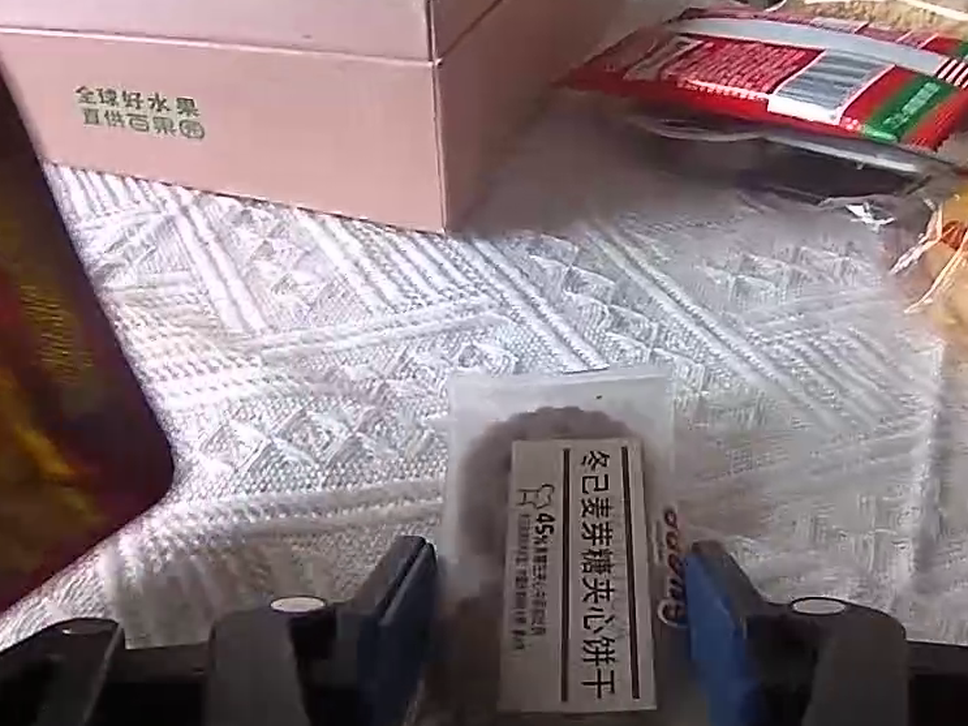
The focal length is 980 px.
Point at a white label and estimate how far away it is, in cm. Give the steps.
Location: (575, 630)
Edge pixels: (506, 575), (650, 575)
Span in the image = 650 - 506 = 144 px
True span ≈ 2.1 cm
Distance from the camera = focal length × true span / span in the image = 980 × 2.1 / 144 = 14.3 cm
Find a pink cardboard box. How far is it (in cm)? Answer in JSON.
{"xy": [335, 24], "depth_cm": 22.6}
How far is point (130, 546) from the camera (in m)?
0.16
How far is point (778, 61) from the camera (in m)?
0.25
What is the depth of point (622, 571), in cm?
13.7
